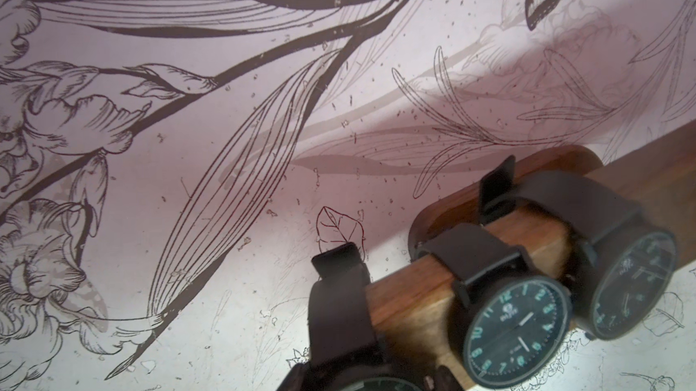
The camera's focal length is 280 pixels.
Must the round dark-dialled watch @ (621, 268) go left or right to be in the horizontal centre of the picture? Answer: Left
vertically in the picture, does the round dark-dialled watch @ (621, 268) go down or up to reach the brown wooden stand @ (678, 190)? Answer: Up
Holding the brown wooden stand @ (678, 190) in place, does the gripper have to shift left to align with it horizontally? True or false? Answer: False
